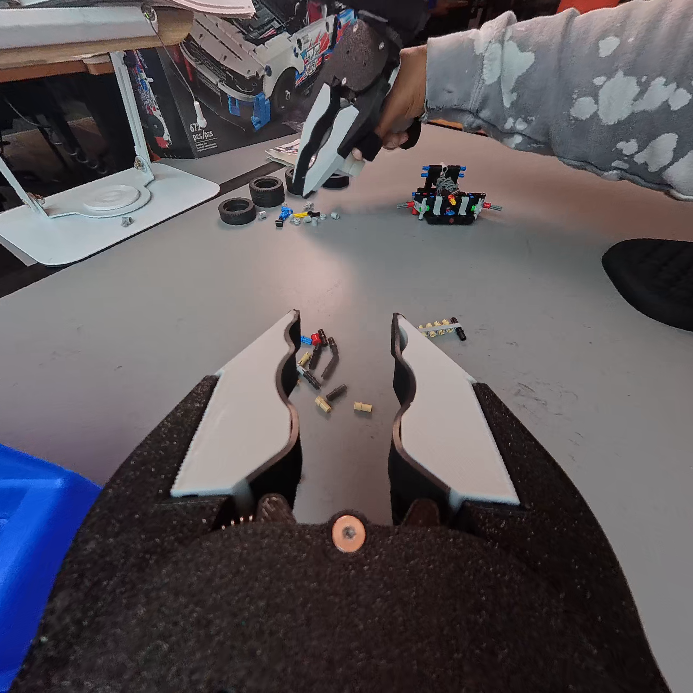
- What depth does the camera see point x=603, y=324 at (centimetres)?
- around 26.0 cm
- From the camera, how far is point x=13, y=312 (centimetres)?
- around 25.6 cm
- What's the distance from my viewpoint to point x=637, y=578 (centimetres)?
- around 14.9 cm
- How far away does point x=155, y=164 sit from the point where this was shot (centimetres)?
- around 44.9 cm
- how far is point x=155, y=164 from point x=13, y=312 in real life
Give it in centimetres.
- around 31.6 cm
